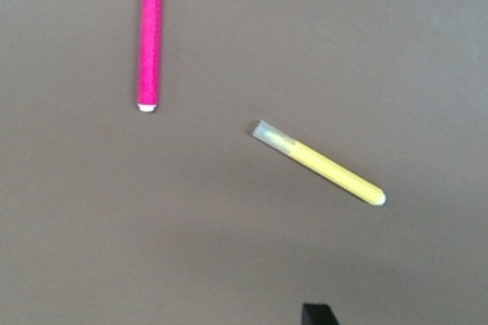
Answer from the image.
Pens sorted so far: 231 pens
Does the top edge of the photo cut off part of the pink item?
Yes, it does
In the gripper's camera frame: up or down to point at the magenta pen seen at x=148, y=48? Use a full sentence.
To face the magenta pen seen at x=148, y=48 head-on, the arm should shift in its camera frame up.
So how far away from us is the magenta pen seen at x=148, y=48 in this picture? Use a full sentence.
In camera coordinates, the magenta pen seen at x=148, y=48 has a depth of 462 mm.
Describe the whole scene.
Two slim, pen-like items rest on a plain brownish-grey surface, one bright pink near the top and one yellow with a see-through end near the middle. A small dark tip, probably part of the gripper, pokes in at the bottom edge.
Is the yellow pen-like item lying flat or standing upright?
Lying flat
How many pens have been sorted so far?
231 pens
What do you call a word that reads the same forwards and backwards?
A palindrome
